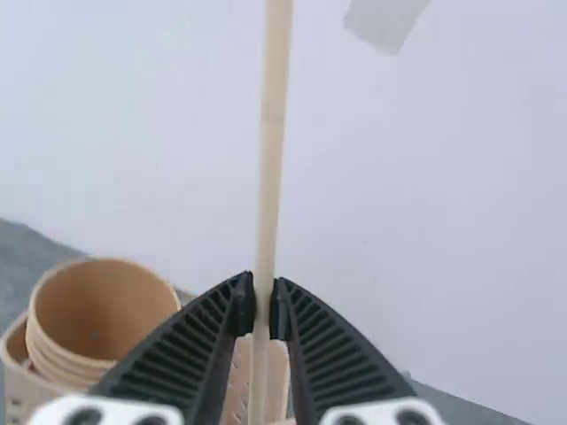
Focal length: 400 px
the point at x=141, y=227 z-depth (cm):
46.9
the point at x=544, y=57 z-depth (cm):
33.8
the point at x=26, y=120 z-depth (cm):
44.5
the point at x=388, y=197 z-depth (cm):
39.9
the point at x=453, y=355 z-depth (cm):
46.0
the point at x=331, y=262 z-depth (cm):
43.9
